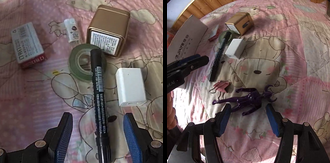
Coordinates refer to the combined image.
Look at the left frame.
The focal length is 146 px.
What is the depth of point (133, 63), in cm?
19.7
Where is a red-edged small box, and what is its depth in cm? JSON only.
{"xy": [28, 45], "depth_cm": 17.2}
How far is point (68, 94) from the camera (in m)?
0.17
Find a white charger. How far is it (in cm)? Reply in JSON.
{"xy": [130, 86], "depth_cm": 16.0}
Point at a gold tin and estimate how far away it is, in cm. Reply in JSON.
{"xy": [108, 31], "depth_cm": 16.1}
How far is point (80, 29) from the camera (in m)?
0.21
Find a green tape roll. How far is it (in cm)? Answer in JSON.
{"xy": [83, 62], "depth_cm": 18.1}
